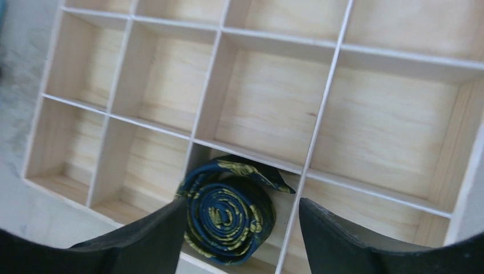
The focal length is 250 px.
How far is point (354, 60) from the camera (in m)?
0.22
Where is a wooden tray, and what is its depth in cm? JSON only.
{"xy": [328, 88], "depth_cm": 20.6}
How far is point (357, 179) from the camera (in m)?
0.24
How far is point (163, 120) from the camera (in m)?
0.30
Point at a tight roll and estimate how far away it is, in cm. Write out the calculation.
Pixel: (230, 206)
Endpoints: (199, 252), (253, 161)
Apparent size = sqrt((253 - 199)**2 + (252 - 161)**2) = 106 px
Physical size ~ 9.9 cm
Depth = focal length * physical size / apparent size = 250 * 9.9 / 106 = 23.3 cm
